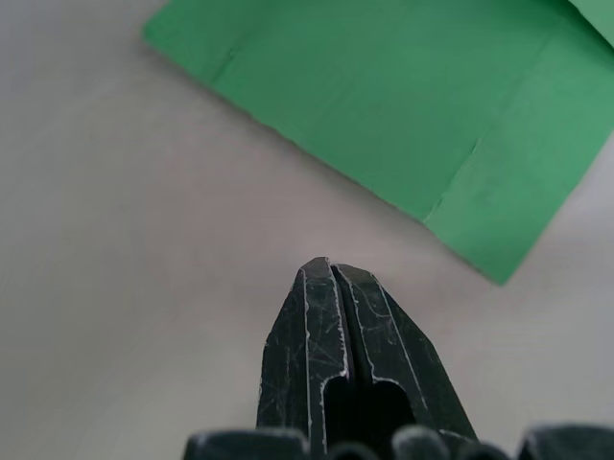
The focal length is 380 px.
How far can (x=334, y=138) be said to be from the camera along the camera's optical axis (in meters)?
0.12

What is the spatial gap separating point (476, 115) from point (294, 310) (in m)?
0.09

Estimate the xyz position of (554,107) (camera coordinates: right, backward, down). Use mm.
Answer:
(81, -122, -40)

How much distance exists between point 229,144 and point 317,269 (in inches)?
2.68

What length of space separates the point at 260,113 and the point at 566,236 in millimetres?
106

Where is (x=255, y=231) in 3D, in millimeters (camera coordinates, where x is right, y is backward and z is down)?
(-17, -124, 1)

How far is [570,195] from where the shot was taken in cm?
11.9

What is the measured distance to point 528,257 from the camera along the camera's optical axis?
0.12 metres

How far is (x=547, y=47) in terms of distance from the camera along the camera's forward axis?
0.12 m

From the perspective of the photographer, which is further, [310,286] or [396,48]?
[396,48]

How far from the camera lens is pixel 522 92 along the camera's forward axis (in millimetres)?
123

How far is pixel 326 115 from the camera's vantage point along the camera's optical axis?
4.90 inches

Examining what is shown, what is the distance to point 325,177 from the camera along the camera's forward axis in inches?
4.96

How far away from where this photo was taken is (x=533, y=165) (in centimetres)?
12.0

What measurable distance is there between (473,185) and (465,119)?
22 mm

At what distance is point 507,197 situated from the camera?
11.9 centimetres

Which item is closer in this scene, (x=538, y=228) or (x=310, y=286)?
(x=310, y=286)

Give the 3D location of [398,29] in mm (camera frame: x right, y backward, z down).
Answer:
(31, -128, -68)

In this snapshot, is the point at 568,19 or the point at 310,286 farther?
the point at 568,19

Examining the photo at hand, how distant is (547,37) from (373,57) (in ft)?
0.19

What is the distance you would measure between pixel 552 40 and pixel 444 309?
0.10 metres
